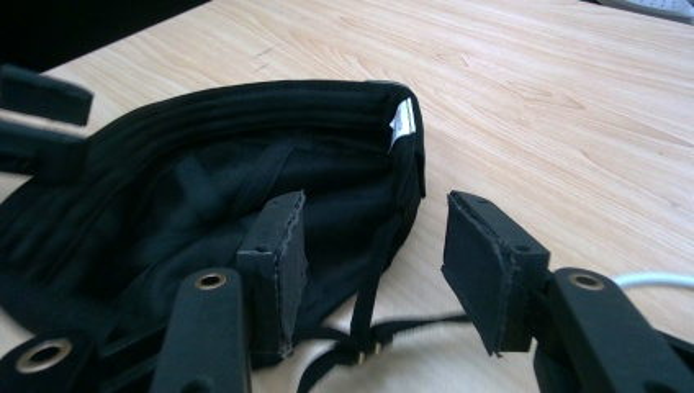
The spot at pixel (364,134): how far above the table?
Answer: 2.4 centimetres.
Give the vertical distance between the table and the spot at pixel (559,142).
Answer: 0.0 centimetres.
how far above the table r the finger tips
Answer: 8.4 centimetres.
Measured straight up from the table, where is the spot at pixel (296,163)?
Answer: 3.3 centimetres.
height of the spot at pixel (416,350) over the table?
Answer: 0.0 centimetres.
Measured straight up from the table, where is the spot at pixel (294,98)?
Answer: 3.9 centimetres.
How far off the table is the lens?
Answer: 17.5 centimetres.
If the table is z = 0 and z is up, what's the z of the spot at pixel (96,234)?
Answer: 2.7 centimetres.
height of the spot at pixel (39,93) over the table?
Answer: 6.9 centimetres.
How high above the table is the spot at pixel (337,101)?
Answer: 4.1 centimetres.
